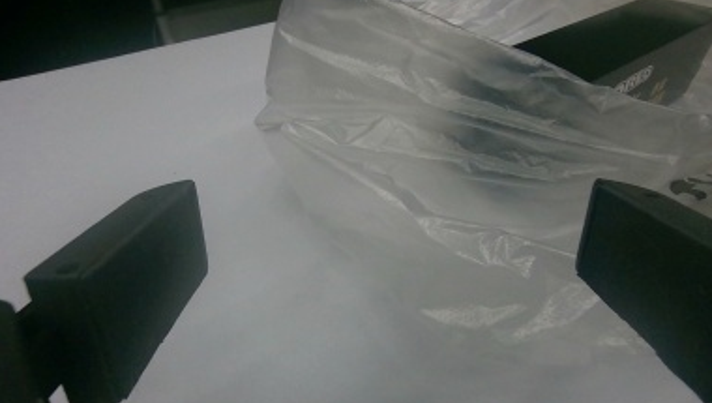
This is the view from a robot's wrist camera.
Under 0.3 metres from the camera, pixel column 409, row 385?
=> Yes
Looking at this photo, what's the depth of pixel column 332, row 392, in m? Roughly is fine. Tell me briefly.
=> Pixel column 332, row 392 sits about 0.13 metres away.
What's the difference between how far pixel column 681, row 25 is and how far pixel column 684, row 180 is from the camera, in m? Roughly is fine. Tell me briefly.
=> Something like 0.06 metres.
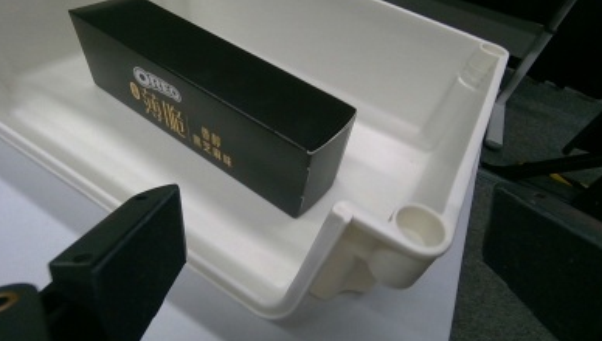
Under 0.37 metres from the camera, pixel column 245, row 259?
=> Yes
Looking at this photo, what's the depth of pixel column 160, row 265, in m? Roughly is fine. Tell me briefly.
=> Pixel column 160, row 265 sits about 0.08 metres away.
What's the difference between how far pixel column 429, row 155 is and how far pixel column 101, row 62 is from the camera, in m? Roughly is fine. Tell me briefly.
=> Something like 0.03 metres.
